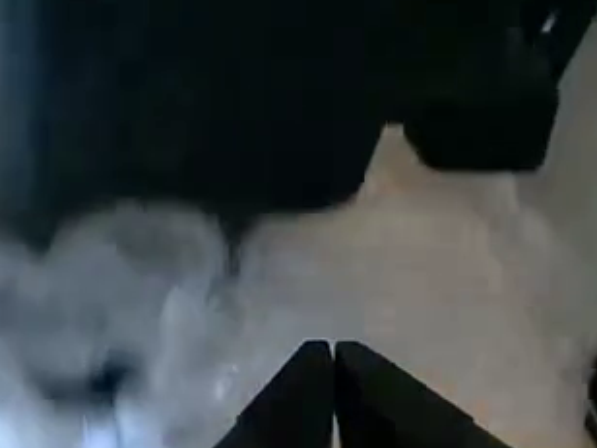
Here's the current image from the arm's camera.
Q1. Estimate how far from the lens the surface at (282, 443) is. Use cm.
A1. 6.7 cm.

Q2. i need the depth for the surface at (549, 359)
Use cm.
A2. 28.2 cm.

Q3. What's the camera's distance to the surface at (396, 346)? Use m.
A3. 0.275 m.

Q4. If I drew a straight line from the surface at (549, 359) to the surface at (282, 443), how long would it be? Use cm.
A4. 24.7 cm.

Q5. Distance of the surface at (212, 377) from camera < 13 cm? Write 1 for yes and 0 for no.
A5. 0

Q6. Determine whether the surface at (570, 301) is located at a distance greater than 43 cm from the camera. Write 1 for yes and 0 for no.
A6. 0

